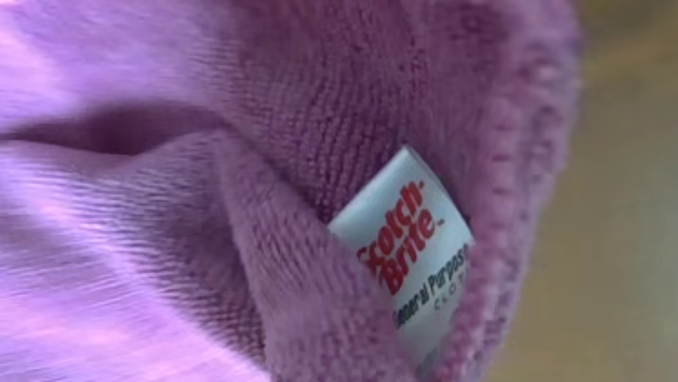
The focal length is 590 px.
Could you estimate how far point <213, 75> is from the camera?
Approx. 0.141 metres.

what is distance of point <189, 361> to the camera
Approx. 0.153 metres.

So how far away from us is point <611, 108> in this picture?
Approx. 0.165 metres.

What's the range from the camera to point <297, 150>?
Approx. 0.136 metres.

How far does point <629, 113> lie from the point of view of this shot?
Approx. 0.166 metres.

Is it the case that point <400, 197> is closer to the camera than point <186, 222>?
Yes.

